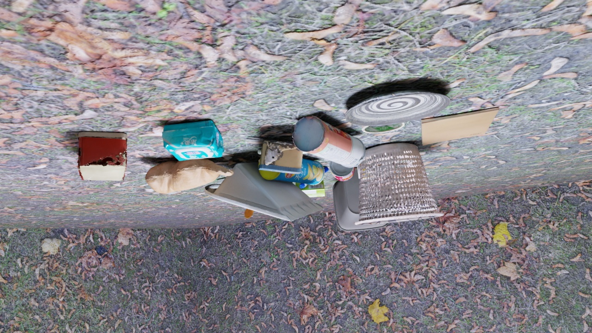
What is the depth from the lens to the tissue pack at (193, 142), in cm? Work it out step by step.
Edge pixels: (163, 145), (222, 138)
Real span across the line of sight ~ 11.2 cm
Span in pixels = sqrt((222 - 163)**2 + (145 - 138)**2) = 59 px
Focal length ~ 420 px
Depth = focal length * real span / span in pixels = 420 * 11.2 / 59 = 79.7 cm
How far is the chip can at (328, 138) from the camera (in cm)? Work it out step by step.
Edge pixels: (294, 127), (362, 160)
Real span across the line of sight ~ 15.4 cm
Span in pixels = sqrt((362 - 294)**2 + (160 - 127)**2) = 76 px
Depth = focal length * real span / span in pixels = 420 * 15.4 / 76 = 85.1 cm
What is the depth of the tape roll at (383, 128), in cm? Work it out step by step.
Edge pixels: (362, 129), (404, 125)
Real span across the line of sight ~ 8.5 cm
Span in pixels = sqrt((404 - 362)**2 + (129 - 125)**2) = 42 px
Depth = focal length * real span / span in pixels = 420 * 8.5 / 42 = 85.0 cm
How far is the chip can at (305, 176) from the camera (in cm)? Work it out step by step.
Edge pixels: (259, 169), (323, 176)
Real span across the line of sight ~ 17.0 cm
Span in pixels = sqrt((323 - 259)**2 + (176 - 169)**2) = 64 px
Depth = focal length * real span / span in pixels = 420 * 17.0 / 64 = 111.6 cm
